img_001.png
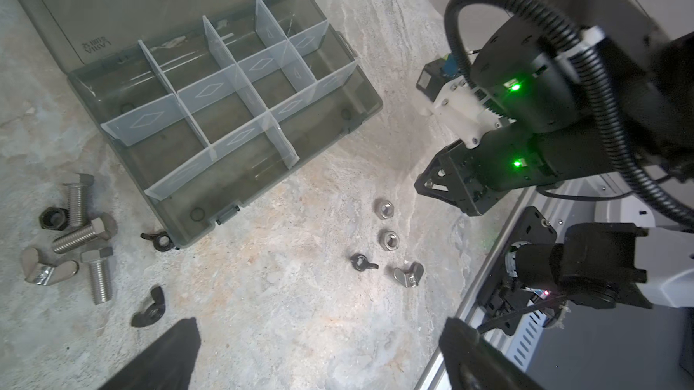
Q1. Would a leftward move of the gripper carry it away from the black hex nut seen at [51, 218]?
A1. No

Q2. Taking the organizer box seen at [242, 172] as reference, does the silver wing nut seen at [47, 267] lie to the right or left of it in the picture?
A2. left

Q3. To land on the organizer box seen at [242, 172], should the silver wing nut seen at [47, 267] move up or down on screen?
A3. up

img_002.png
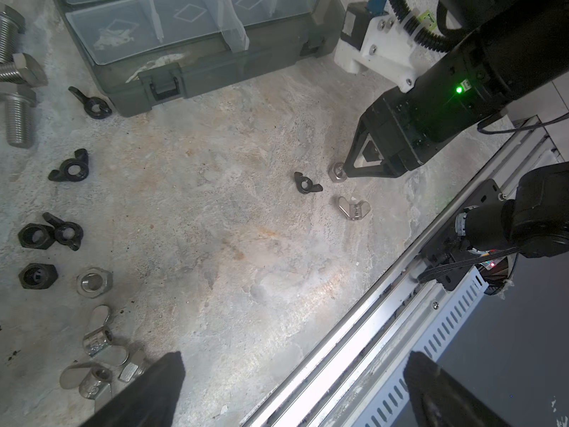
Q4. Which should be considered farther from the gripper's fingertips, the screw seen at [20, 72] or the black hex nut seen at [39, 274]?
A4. screw

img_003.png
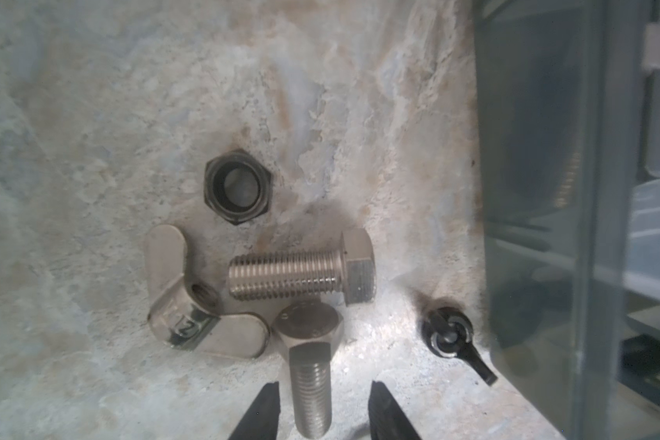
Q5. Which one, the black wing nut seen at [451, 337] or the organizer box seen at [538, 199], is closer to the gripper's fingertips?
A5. black wing nut

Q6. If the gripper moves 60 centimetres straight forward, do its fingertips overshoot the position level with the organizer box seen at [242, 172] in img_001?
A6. Yes

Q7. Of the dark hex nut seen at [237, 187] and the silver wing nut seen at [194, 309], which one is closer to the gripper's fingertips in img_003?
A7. silver wing nut

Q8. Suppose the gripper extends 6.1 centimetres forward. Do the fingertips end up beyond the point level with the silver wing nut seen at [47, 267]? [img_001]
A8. No

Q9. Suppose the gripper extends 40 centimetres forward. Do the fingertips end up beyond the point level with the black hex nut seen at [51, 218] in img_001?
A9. Yes

